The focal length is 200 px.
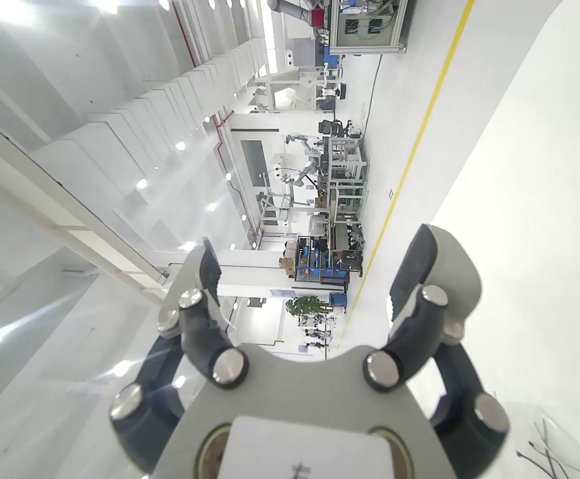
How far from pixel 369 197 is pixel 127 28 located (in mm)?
4800

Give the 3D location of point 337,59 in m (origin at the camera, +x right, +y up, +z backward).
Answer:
(0.840, 4.613, -5.645)

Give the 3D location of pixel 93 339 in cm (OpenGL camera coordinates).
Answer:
(-414.4, -222.4, -391.1)

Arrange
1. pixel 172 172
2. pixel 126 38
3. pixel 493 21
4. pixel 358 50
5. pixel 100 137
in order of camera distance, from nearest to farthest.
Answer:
pixel 493 21
pixel 358 50
pixel 100 137
pixel 126 38
pixel 172 172

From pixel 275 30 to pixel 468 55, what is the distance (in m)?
6.06

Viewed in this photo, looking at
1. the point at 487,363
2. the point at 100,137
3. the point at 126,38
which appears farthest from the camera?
the point at 126,38

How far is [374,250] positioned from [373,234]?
0.986ft

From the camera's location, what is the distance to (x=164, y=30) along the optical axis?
3.70 metres

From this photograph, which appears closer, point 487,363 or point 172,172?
point 487,363

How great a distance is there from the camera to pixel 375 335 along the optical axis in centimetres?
312.9

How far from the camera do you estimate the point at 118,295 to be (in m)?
4.45

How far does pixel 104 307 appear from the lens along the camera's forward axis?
4161 mm

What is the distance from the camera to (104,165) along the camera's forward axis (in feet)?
9.38

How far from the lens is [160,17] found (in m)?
3.59

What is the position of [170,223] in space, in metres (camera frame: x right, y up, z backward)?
(-3.228, 0.018, -4.734)

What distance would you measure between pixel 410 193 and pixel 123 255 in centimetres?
475.6

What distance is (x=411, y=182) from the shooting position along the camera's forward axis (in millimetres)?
2158

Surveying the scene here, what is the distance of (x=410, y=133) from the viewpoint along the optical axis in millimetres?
2182

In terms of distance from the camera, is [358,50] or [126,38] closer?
[358,50]

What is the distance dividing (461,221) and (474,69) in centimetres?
149.9

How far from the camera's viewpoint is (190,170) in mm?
4922

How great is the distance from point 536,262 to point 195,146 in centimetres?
622.0

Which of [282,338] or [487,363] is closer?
[487,363]
